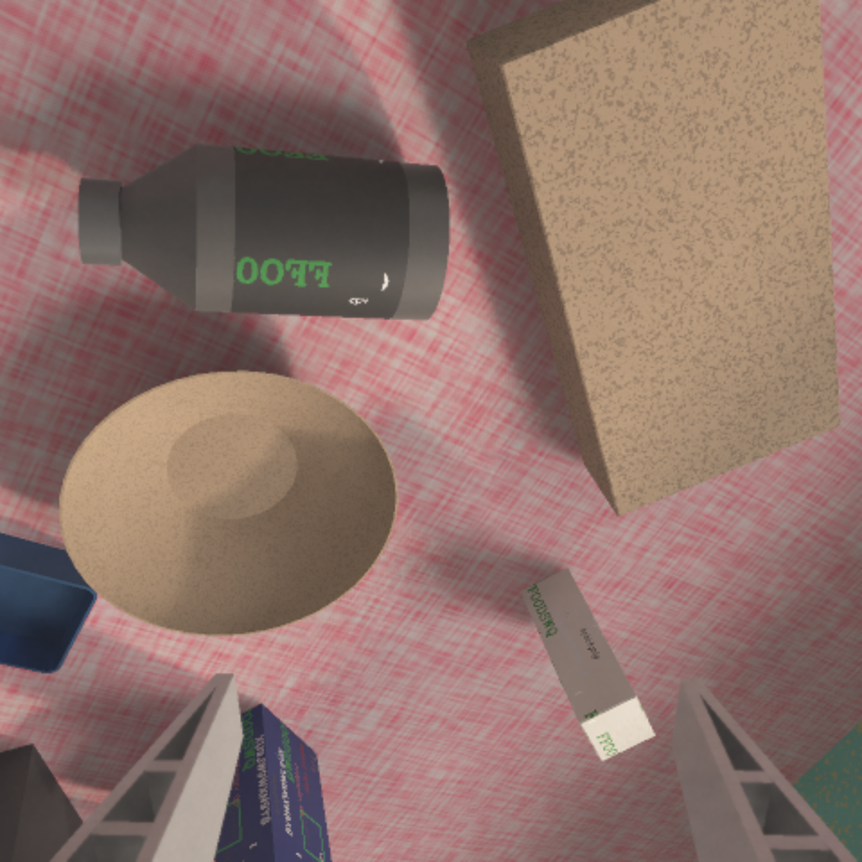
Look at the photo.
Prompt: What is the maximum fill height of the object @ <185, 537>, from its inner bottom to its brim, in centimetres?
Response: 3.7 cm

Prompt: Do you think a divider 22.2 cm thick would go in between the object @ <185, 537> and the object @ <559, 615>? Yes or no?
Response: no

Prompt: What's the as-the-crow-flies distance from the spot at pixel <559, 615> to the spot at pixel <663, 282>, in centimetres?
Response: 20.3 cm

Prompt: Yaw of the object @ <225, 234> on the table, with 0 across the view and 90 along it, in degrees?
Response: 9 deg

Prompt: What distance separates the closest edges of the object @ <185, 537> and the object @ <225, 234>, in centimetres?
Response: 2.4 cm

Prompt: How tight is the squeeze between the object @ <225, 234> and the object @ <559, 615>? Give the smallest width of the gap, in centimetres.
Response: 20.5 cm

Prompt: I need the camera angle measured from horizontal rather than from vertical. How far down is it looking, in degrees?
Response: 55 deg

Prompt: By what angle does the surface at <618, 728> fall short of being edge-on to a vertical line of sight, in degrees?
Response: 90 deg

